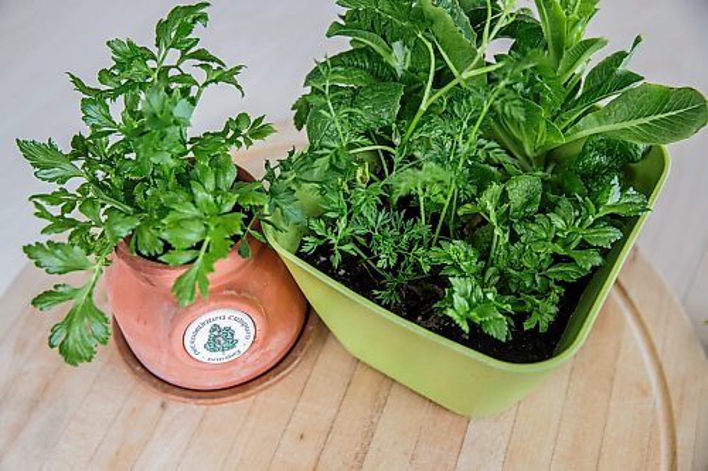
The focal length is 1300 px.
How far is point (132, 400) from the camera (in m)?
0.914
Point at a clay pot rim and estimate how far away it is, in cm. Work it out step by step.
Position in the image: (180, 269)
Endpoints: (132, 268), (261, 227)
Apparent size = sqrt((261 - 132)**2 + (268 - 227)**2) = 135 px
Physical size ~ 8.5 cm
Depth = focal length * physical size / apparent size = 1300 * 8.5 / 135 = 81.9 cm
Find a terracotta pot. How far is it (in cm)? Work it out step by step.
Position in the image: (210, 323)
Endpoints: (113, 313), (303, 321)
Apparent size = sqrt((303 - 113)**2 + (321 - 313)**2) = 190 px
Physical size ~ 12.6 cm
Depth = focal length * physical size / apparent size = 1300 * 12.6 / 190 = 86.2 cm
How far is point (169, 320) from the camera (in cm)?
84.6
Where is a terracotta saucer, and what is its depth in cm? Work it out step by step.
Position in the image: (228, 392)
Endpoints: (138, 381), (319, 335)
Apparent size = sqrt((319 - 138)**2 + (381 - 335)**2) = 187 px
Physical size ~ 13.2 cm
Depth = focal length * physical size / apparent size = 1300 * 13.2 / 187 = 91.8 cm
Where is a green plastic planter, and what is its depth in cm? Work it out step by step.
Position in the image: (442, 354)
Endpoints: (351, 351), (609, 289)
Apparent size = sqrt((609 - 351)**2 + (351 - 289)**2) = 265 px
Physical size ~ 17.1 cm
Depth = focal length * physical size / apparent size = 1300 * 17.1 / 265 = 83.9 cm
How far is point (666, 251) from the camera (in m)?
1.187
